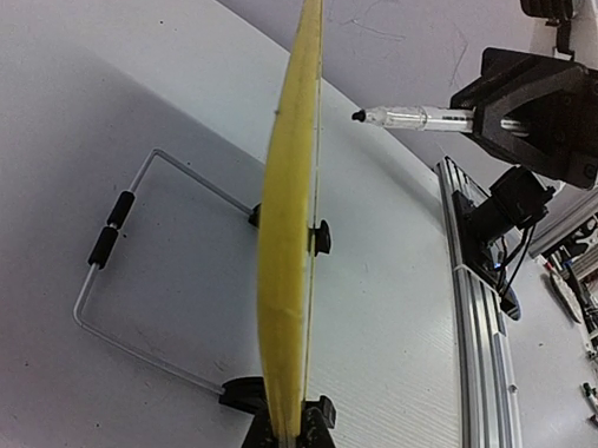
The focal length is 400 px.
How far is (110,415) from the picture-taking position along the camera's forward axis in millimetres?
178

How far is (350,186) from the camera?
47.9 cm

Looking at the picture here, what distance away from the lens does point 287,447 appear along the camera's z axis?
76 millimetres

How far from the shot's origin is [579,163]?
18.7 cm

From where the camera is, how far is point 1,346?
16.1 centimetres

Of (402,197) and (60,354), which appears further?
(402,197)

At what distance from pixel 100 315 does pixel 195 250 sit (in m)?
0.09

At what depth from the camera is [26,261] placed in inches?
7.74

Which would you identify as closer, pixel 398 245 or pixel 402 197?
pixel 398 245

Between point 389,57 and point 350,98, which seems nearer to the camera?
point 389,57

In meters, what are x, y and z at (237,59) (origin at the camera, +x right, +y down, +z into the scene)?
(-0.084, -0.225, 0.515)

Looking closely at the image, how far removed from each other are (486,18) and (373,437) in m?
0.65

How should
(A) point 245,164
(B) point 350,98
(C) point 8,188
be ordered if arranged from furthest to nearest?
(B) point 350,98
(A) point 245,164
(C) point 8,188

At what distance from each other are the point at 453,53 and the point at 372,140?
227mm

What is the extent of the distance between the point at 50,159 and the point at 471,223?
1.897ft

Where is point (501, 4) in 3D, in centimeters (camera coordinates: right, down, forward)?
(34.7, -37.2, 55.3)

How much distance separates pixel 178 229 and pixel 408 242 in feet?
0.99

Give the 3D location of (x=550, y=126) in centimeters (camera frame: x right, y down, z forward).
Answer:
(14.0, -5.4, 19.0)

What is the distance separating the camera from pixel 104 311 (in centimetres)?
21.2

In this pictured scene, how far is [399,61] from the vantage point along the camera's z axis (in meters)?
0.66

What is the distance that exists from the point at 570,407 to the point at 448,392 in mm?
365

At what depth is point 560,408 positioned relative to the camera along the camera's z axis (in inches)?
19.07

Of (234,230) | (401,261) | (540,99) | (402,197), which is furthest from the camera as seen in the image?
(402,197)
